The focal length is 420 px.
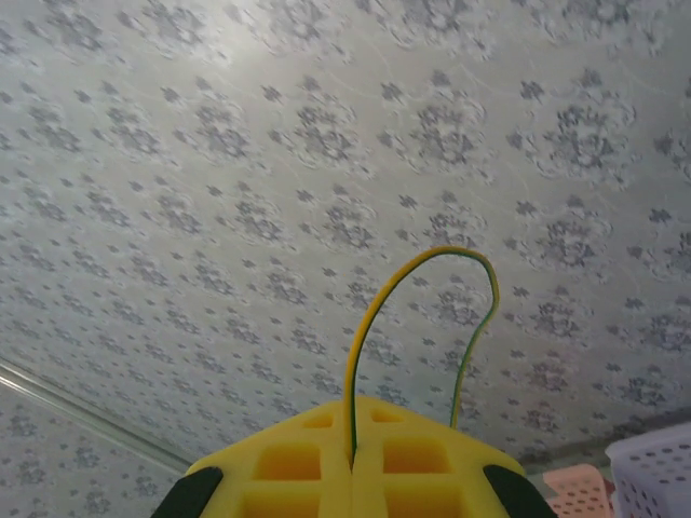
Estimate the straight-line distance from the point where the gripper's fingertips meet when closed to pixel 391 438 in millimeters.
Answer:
22

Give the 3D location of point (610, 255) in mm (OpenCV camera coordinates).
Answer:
(200, -3, 317)

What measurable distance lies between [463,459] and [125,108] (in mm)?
378

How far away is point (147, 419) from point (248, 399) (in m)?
0.31

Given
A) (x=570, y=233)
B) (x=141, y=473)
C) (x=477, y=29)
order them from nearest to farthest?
(x=477, y=29) → (x=570, y=233) → (x=141, y=473)

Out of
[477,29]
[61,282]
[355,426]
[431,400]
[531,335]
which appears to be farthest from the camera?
[61,282]

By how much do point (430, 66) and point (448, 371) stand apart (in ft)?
1.06

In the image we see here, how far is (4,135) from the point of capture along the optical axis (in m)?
0.40

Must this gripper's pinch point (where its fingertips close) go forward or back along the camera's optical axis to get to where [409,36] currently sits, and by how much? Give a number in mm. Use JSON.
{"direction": "forward", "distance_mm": 161}

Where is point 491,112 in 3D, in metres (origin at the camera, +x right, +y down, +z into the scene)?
(0.094, -0.095, 0.271)

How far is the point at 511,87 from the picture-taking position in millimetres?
258

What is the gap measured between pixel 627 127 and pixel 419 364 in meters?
0.30

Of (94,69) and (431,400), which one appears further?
(431,400)

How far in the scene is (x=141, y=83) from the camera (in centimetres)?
32.5

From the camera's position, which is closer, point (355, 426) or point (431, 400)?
point (355, 426)

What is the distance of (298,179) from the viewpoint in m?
0.35

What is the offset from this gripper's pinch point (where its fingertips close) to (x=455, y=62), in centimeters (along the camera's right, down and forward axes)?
(6.5, -15.7, 16.4)

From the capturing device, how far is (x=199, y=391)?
66.8 centimetres

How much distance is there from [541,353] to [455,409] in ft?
0.46

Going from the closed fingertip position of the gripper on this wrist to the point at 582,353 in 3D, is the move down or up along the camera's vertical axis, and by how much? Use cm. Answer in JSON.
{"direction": "down", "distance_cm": 5.3}

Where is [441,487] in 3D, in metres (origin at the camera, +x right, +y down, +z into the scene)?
(0.013, 0.032, 0.059)

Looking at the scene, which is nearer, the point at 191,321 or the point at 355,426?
the point at 355,426

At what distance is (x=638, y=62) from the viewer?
23.3cm

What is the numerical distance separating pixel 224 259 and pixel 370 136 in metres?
0.22

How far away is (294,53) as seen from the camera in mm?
279

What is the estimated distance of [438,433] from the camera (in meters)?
0.07

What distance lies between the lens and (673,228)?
0.953 feet
